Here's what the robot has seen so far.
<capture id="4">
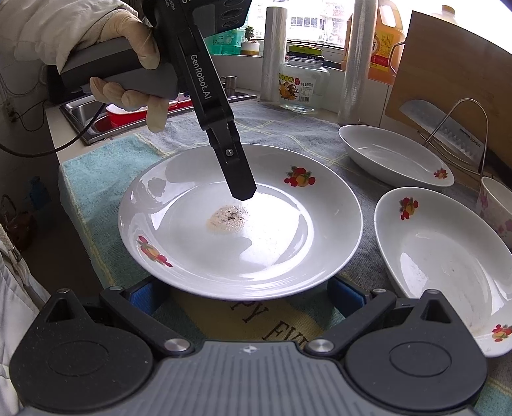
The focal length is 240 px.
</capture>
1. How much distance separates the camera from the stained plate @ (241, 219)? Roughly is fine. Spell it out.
Twenty centimetres.
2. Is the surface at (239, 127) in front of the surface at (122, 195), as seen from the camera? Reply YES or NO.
NO.
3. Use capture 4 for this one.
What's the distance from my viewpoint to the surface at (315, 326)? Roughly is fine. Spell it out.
Thirteen centimetres.
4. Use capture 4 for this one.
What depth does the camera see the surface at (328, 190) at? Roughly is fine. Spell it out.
Twenty-one centimetres.
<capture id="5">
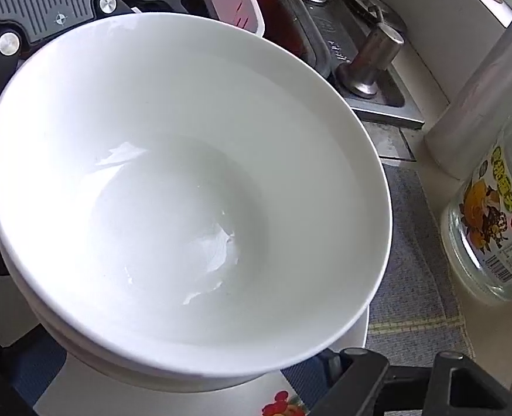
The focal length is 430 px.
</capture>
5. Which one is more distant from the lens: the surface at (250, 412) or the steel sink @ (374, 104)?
The steel sink @ (374, 104).
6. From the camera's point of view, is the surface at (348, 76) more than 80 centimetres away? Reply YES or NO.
NO.
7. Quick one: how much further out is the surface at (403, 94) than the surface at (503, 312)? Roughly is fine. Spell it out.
Nine centimetres.
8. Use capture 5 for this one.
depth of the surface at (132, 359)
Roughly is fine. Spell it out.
Seven centimetres.
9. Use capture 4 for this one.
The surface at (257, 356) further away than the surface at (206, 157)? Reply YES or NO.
NO.
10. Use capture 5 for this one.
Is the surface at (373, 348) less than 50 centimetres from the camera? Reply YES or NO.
YES.
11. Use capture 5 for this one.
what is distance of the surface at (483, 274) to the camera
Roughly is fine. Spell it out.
Twenty-seven centimetres.
